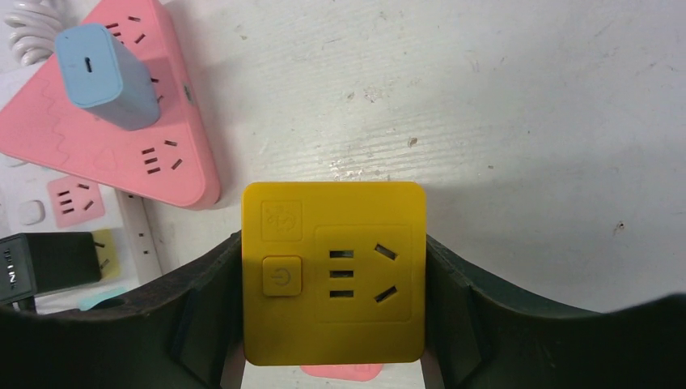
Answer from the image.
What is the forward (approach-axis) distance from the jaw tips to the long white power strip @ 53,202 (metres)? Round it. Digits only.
0.07
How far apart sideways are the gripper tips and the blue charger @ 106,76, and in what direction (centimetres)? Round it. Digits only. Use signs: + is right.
-11
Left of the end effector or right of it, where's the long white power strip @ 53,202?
left
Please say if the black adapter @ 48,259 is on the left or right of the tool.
left
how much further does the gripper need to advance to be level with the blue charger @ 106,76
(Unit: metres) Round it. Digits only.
0.07
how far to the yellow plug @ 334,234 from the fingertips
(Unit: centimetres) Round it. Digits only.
4
